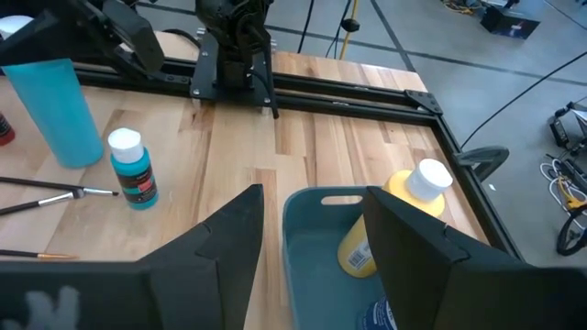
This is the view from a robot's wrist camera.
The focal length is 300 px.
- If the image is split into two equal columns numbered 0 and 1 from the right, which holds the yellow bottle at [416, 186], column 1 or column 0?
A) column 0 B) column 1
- A) column 0
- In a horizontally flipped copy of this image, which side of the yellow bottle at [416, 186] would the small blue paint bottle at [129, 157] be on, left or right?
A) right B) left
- A) right
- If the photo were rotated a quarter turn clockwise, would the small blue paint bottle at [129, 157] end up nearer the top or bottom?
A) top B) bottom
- A) top
